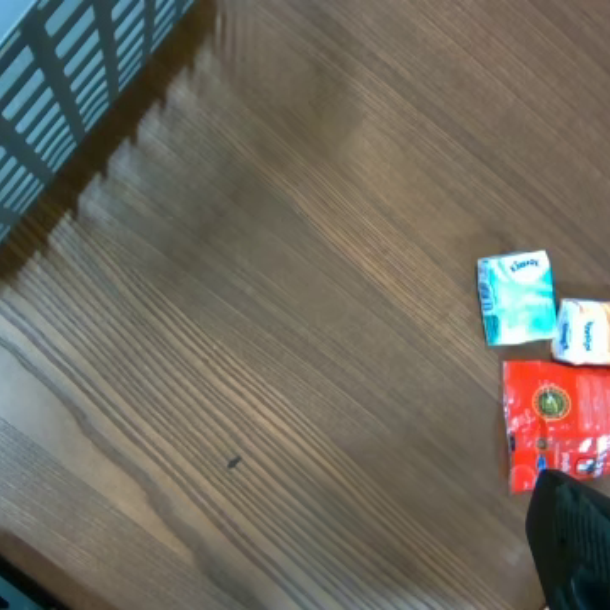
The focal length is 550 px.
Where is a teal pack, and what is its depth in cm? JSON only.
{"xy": [515, 285], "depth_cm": 43.8}
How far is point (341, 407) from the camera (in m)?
0.451
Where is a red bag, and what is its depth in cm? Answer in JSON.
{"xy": [595, 417], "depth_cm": 44.6}
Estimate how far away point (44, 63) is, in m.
0.234
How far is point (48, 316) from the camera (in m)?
0.421
